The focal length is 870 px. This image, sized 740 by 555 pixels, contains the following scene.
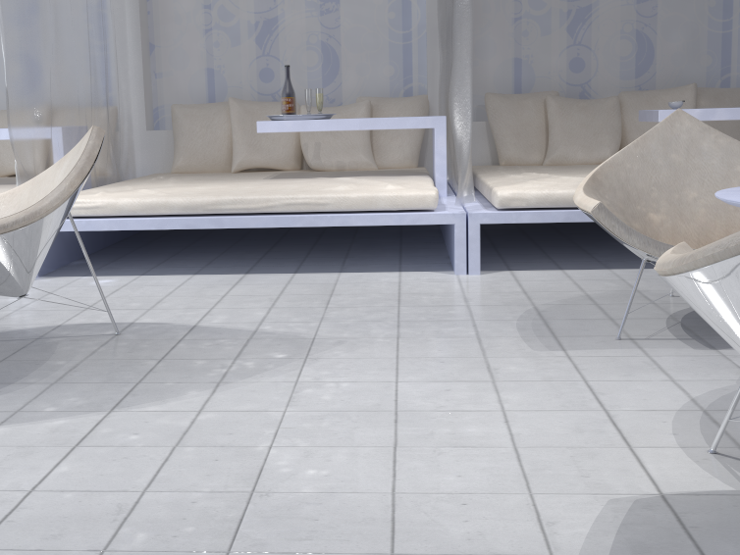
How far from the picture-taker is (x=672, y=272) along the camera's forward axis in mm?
1600

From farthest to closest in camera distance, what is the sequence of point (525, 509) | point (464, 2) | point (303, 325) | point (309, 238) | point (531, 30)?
point (531, 30)
point (309, 238)
point (464, 2)
point (303, 325)
point (525, 509)

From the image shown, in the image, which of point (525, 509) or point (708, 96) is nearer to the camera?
point (525, 509)

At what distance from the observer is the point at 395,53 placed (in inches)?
242

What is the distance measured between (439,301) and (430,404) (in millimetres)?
1286

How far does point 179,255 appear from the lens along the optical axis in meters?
4.96

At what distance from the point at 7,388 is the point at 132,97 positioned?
3927 mm

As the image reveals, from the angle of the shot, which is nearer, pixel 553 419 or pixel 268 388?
pixel 553 419

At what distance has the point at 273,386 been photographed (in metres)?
2.51

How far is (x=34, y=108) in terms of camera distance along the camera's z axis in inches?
174

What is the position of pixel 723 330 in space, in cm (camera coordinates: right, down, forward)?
(63, 9, 159)

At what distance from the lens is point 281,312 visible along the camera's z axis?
3461mm

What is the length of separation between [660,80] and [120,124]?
375cm

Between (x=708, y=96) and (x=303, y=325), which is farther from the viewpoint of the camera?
(x=708, y=96)

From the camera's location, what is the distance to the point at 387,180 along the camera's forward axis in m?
4.75

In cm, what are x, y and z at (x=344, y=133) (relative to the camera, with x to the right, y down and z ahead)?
(-17, -98, 587)

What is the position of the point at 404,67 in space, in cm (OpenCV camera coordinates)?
(25, -150, 615)

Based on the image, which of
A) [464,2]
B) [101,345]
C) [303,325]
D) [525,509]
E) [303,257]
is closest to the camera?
[525,509]

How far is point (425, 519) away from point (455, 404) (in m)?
0.67

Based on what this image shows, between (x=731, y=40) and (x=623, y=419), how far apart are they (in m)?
4.70

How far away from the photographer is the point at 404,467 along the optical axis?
1.93 metres

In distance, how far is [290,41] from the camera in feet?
20.2

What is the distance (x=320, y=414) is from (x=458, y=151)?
2137mm
